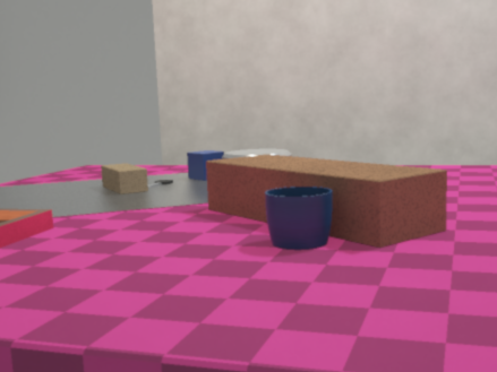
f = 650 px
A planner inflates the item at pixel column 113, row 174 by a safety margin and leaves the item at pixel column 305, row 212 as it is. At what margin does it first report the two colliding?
around 29 centimetres
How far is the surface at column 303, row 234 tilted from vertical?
around 9°
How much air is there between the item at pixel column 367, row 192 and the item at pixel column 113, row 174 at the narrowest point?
around 15 centimetres
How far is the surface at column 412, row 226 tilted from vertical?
around 0°
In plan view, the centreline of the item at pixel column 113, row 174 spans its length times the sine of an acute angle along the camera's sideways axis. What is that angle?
around 27°
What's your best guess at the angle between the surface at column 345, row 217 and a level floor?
around 90°
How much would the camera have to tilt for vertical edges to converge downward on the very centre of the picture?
around 82°
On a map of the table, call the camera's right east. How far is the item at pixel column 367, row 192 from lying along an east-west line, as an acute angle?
around 53°
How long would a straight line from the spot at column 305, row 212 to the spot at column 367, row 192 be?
around 5 centimetres
